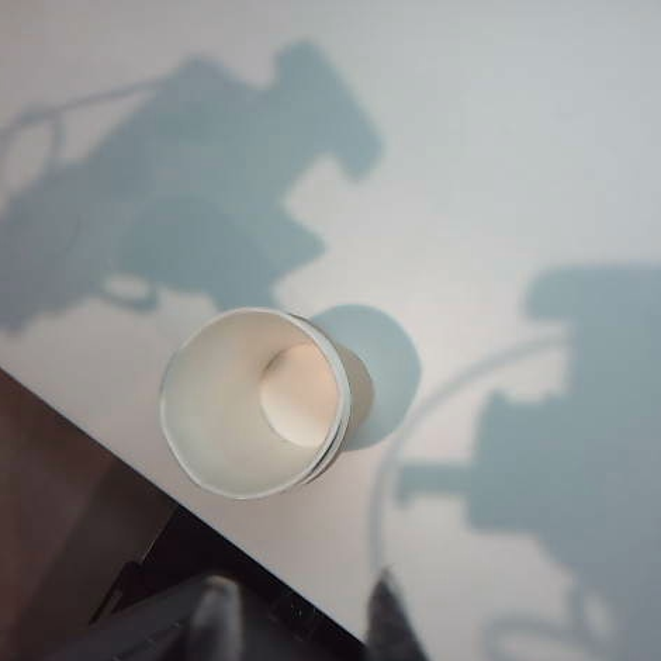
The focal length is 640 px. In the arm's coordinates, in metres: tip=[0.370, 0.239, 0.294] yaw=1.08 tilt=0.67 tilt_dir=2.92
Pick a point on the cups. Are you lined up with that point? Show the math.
Cups: at (260, 401)
Going straight down, the gripper lands at: (452, 447)
Offset right in the image ≈ -0.097 m
Offset up in the image ≈ 0.023 m
Image right, in the arm's axes = (cos(yaw), sin(yaw)) = (cos(1.08), sin(1.08)) = (0.471, 0.882)
Image up, in the arm's axes = (-sin(yaw), cos(yaw)) = (-0.882, 0.471)
Move = offset right * image right + offset up * image up = -0.097 * (0.471, 0.882) + 0.023 * (-0.882, 0.471) = (-0.066, -0.075) m
Target = tip + move = (0.370, 0.239) + (-0.066, -0.075) = (0.304, 0.164) m
Distance to move = sqrt((-0.066)^2 + (-0.075)^2) = 0.100 m
Lined up (within 0.02 m)? 0.100 >= 0.02, so no
